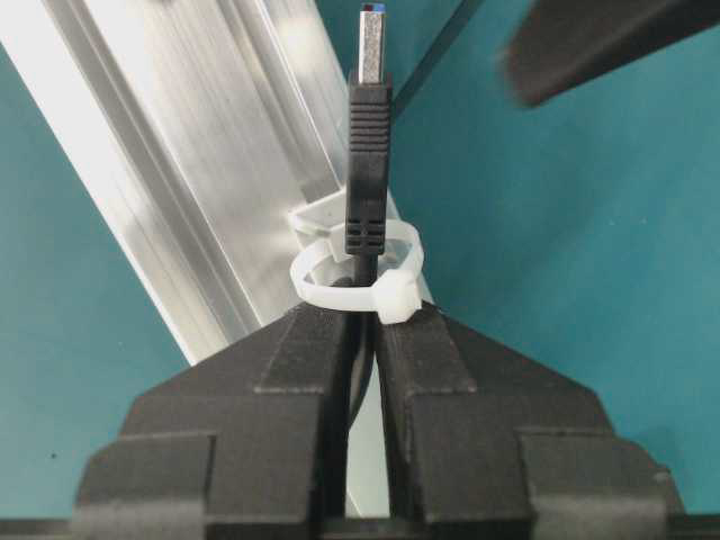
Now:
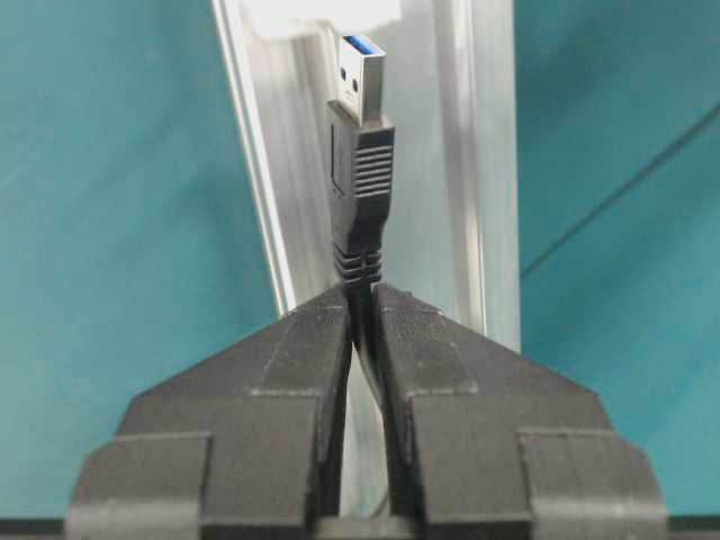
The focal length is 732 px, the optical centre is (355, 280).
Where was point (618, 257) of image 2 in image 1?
[482, 67]
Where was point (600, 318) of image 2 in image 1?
[491, 149]
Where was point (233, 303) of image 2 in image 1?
[41, 209]
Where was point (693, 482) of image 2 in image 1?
[695, 334]
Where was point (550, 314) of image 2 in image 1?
[427, 154]
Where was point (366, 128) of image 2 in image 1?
moved
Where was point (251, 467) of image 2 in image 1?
on the gripper
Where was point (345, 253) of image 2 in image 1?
moved
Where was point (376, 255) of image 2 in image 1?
moved
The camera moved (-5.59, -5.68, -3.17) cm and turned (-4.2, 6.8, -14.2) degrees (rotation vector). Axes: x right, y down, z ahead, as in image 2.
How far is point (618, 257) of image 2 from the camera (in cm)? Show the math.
Match in image 1: (482, 67)
Lens distortion: small
Corrected for the turn = (482, 67) rotated by (4.2, -6.8, 14.2) degrees = (452, 40)
Parallax in y = 40 - 257 = -217 px
Pixels from centre = 40 - 280 = -240 px
Depth = (focal length × move down - pixels from centre × move ahead) / parallax = (732 × (-5.68) - (-240) × (-3.17)) / (-217) = (-4157.76 - 760.8) / (-217) = -4918.56 / (-217) = 22.7 cm
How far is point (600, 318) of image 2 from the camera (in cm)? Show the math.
Match in image 1: (491, 149)
Lens distortion: small
Corrected for the turn = (491, 149) rotated by (4.2, -6.8, 14.2) degrees = (439, 123)
Parallax in y = 123 - 318 = -195 px
Pixels from centre = 123 - 280 = -157 px
Depth = (focal length × move down - pixels from centre × move ahead) / parallax = (732 × (-5.68) - (-157) × (-3.17)) / (-195) = (-4157.76 - 497.69) / (-195) = -4655.45 / (-195) = 23.9 cm
